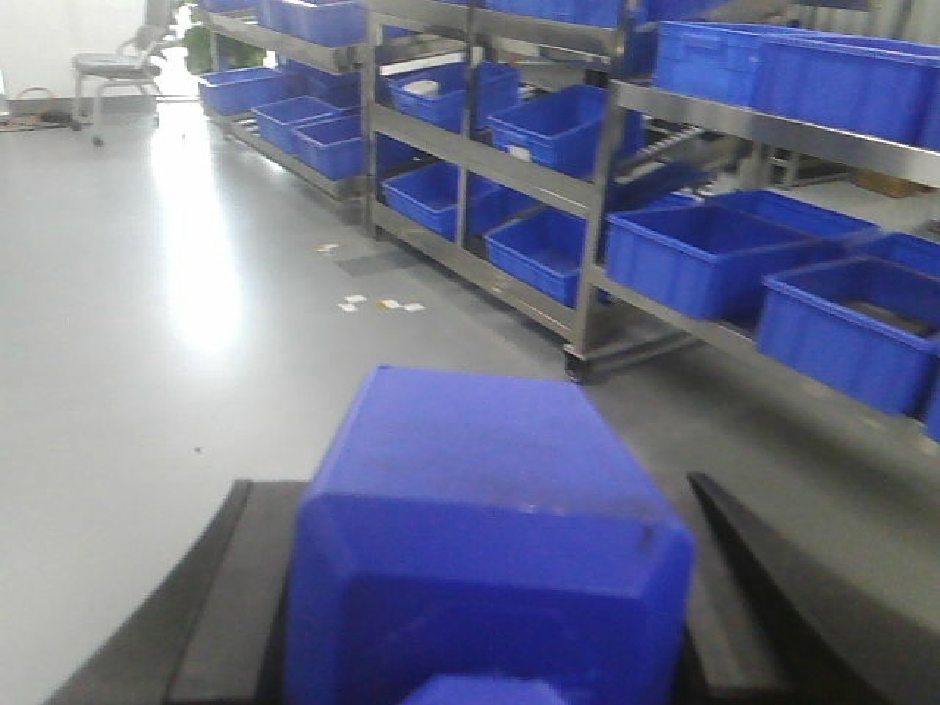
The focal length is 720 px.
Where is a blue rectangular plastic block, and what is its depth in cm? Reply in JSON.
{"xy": [485, 535], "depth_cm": 7.8}
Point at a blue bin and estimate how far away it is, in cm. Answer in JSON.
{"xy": [442, 109], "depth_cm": 265.9}
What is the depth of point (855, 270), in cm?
166.7
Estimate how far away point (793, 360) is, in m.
1.548
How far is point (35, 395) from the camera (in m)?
1.947
